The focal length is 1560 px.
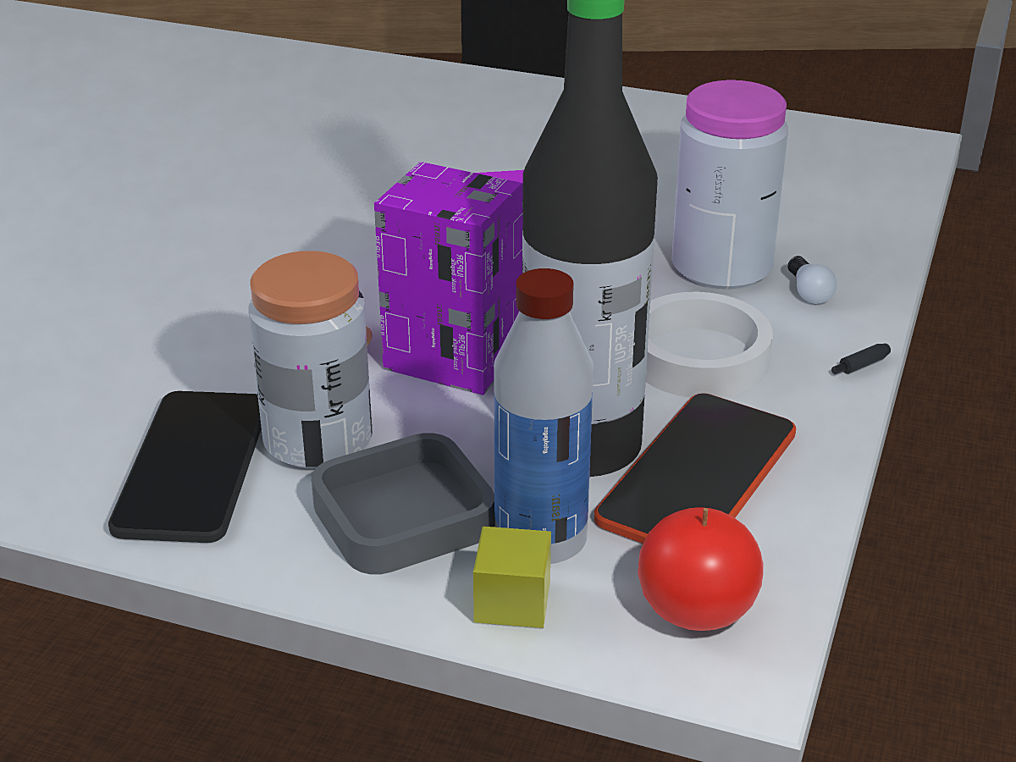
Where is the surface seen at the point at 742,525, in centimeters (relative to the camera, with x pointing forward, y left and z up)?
(83.2, -12.5, -7.7)

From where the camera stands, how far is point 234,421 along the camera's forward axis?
0.99 m

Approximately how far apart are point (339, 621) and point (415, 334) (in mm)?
238

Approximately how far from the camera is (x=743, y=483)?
0.94 metres

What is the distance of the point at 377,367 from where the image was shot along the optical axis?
105.4 centimetres

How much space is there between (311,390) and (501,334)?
0.524 ft

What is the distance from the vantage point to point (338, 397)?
0.93 meters

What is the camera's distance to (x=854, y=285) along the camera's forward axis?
3.746 ft

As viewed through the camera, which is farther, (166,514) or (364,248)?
(364,248)

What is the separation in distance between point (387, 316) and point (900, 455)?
4.385ft

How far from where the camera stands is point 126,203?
1248 mm

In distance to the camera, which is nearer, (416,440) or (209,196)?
(416,440)

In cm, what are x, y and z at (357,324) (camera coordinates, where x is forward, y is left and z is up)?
(91.9, 8.9, 3.3)

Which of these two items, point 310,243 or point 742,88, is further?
point 310,243

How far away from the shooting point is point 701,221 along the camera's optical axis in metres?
1.11

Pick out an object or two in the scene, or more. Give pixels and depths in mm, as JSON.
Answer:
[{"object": "jar", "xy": [729, 183], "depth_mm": 1083}]

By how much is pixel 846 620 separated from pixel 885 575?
105mm

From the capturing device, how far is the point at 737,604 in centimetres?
81.3
